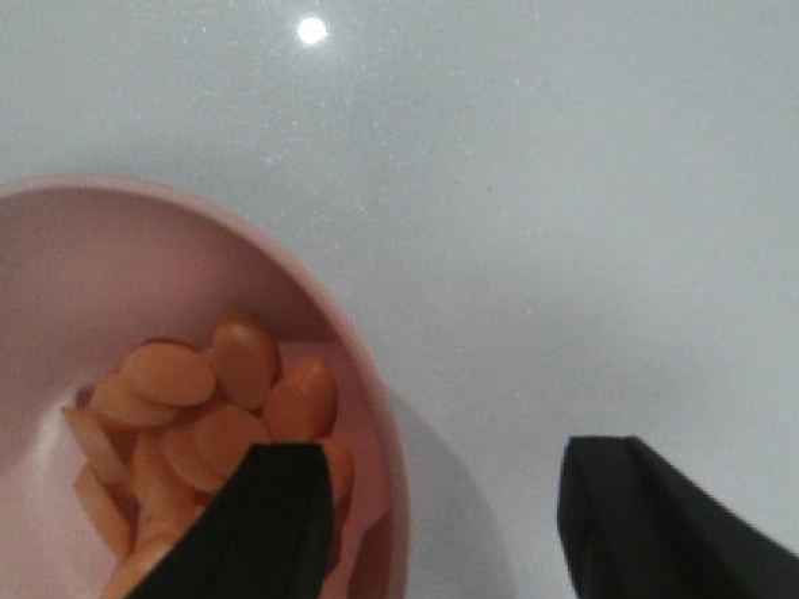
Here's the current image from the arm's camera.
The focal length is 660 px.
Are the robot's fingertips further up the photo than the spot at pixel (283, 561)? yes
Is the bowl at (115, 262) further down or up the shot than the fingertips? up
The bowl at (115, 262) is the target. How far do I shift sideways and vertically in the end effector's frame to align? 7.7 centimeters left, then 2.6 centimeters up
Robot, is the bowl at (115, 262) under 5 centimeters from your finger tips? no
